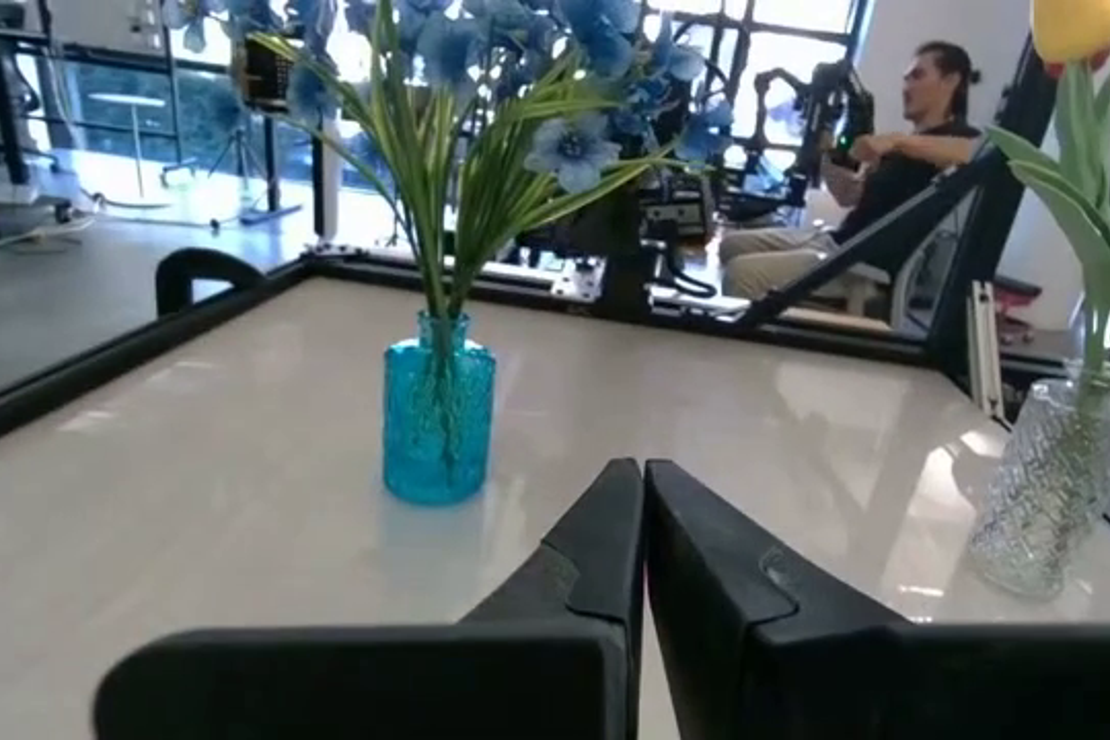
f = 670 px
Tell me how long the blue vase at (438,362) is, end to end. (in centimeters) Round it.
11 centimeters

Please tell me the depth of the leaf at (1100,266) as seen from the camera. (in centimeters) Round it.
31 centimeters

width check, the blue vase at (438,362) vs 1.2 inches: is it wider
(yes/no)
yes

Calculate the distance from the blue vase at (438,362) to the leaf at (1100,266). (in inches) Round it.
13 inches

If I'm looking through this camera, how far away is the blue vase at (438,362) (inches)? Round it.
15 inches

